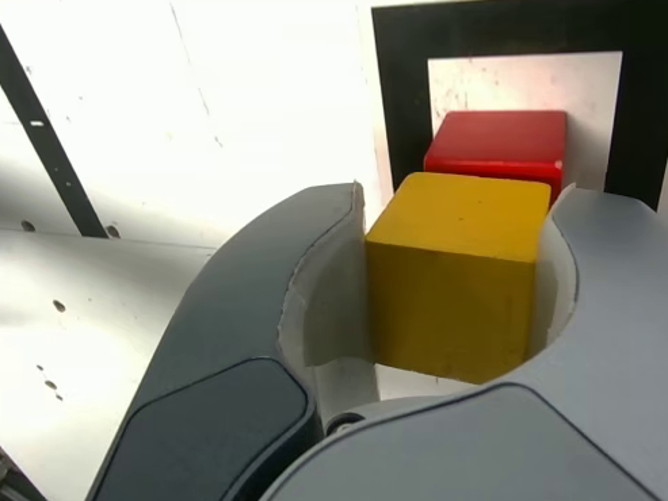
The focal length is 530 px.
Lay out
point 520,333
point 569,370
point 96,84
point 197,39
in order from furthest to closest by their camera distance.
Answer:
point 96,84 → point 197,39 → point 520,333 → point 569,370

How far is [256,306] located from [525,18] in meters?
0.132

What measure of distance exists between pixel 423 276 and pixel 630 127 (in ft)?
0.348

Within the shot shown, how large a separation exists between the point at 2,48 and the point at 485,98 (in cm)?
21.7

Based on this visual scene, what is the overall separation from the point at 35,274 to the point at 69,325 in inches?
1.80

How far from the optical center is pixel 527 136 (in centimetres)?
15.9

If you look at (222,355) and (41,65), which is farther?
(41,65)

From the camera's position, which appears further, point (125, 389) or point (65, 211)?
point (125, 389)

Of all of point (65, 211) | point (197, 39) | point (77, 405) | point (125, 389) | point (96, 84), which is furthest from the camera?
point (77, 405)

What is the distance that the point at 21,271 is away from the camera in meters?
0.355

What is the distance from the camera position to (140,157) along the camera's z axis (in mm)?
255

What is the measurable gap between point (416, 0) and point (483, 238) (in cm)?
9.7

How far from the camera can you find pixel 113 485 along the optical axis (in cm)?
6.4

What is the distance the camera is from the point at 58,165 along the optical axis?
28.0 cm

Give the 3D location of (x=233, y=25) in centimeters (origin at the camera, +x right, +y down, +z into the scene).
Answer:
(-3.7, -8.4, 19.7)

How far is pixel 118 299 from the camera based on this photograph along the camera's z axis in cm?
33.4

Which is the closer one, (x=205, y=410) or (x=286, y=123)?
(x=205, y=410)

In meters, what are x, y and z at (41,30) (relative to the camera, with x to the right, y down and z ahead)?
(-0.125, -0.095, 0.231)

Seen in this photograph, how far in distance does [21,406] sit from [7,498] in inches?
60.07

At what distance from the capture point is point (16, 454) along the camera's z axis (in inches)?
22.85

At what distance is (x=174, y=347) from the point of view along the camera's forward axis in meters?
0.081

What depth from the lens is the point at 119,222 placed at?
0.949 feet

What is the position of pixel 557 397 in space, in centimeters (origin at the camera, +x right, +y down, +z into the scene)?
(2.6, 1.7, 6.0)
